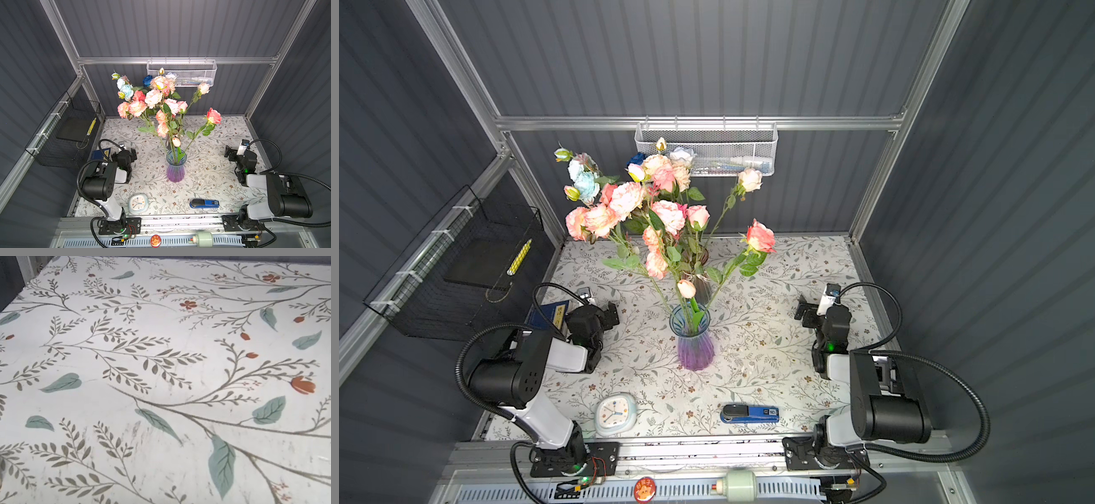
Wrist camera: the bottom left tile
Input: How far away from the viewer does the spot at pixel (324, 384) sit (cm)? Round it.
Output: 23
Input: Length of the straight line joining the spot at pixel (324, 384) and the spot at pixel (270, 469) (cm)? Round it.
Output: 8
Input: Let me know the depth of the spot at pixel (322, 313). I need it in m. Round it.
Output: 0.29
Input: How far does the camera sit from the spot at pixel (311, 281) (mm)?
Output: 330
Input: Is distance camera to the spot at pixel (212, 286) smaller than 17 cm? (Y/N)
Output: N
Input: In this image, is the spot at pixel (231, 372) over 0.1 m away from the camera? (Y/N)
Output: Y
